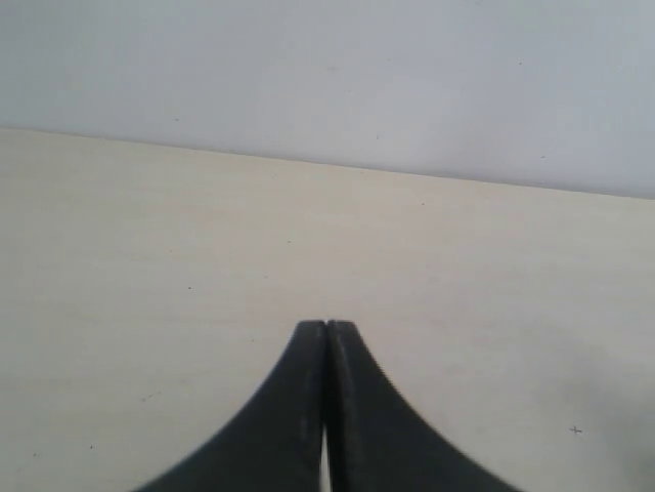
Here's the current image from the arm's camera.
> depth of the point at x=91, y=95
The camera sees the point at x=91, y=95 at a depth of 56.4 cm.
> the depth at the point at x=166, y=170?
From where the picture was taken, the point at x=166, y=170 is about 57.1 cm away.
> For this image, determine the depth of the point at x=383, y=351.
From where the picture was taken, the point at x=383, y=351 is about 41.8 cm away.
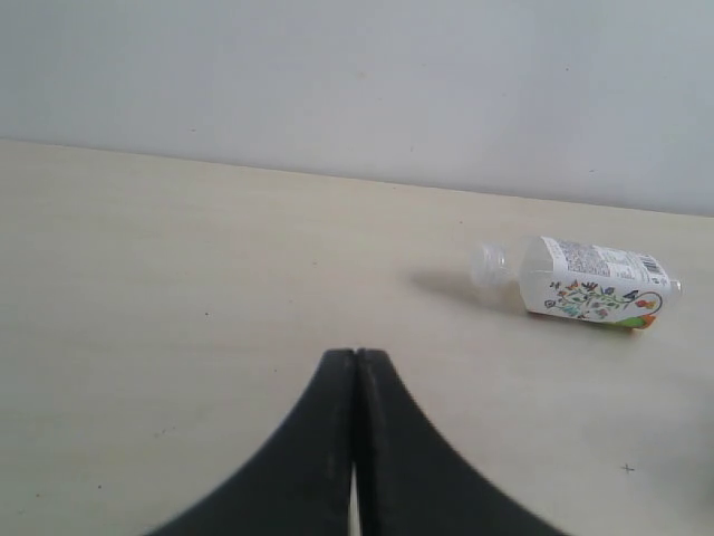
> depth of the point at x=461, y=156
The camera sees the point at x=461, y=156 at a depth of 67.0 cm.
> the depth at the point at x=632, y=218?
From where the picture was taken, the point at x=632, y=218 is about 73.2 cm away.
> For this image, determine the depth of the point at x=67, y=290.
From where the picture was taken, the point at x=67, y=290 is about 42.0 cm away.
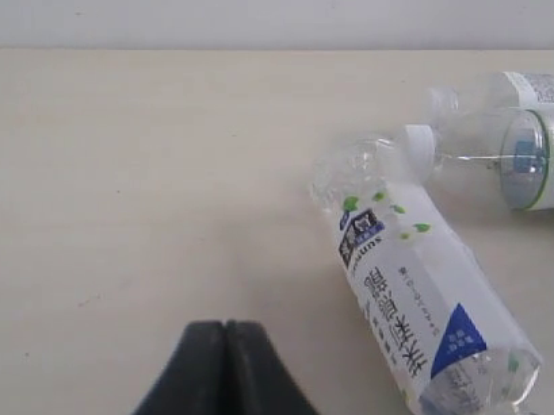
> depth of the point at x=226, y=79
The camera sees the point at x=226, y=79 at a depth of 61.7 cm.
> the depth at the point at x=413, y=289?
From where the picture was taken, the point at x=413, y=289 is about 34.1 cm away.
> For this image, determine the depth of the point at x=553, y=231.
From where the picture was taken, the point at x=553, y=231 is about 47.5 cm away.
